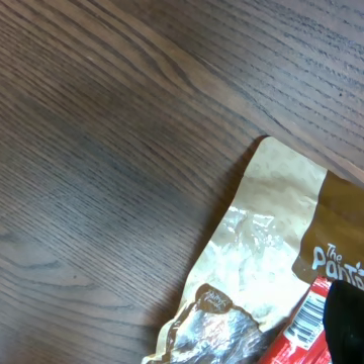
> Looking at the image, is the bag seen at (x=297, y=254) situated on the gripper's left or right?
right
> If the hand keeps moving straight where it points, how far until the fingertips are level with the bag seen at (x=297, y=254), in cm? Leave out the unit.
8.1
